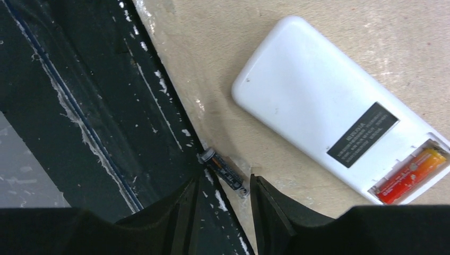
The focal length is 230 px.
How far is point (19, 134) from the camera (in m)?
0.154
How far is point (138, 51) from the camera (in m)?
0.135
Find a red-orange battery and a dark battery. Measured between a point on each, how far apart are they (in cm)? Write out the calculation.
Red-orange battery: at (422, 164), depth ~ 13.3 cm
Dark battery: at (214, 161), depth ~ 15.0 cm
Gap across the image ~ 12.3 cm
Depth gap = 15.0 - 13.3 = 1.7 cm
Total distance = sqrt(gap across the image**2 + depth gap**2) = sqrt(12.3**2 + 1.7**2) = 12.4 cm
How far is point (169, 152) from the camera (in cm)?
15.7
